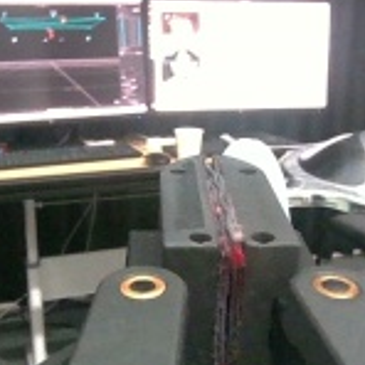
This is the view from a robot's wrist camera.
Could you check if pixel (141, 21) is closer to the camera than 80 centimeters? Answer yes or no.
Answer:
no
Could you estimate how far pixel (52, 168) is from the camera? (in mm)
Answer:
Depth: 1334 millimeters.
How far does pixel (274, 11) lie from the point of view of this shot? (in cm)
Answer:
Maybe 174.8 centimeters.
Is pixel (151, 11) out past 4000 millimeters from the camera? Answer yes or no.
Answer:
no
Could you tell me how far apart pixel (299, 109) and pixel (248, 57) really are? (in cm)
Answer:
approx 27.5 centimeters
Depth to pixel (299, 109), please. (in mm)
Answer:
Its depth is about 1872 millimeters.
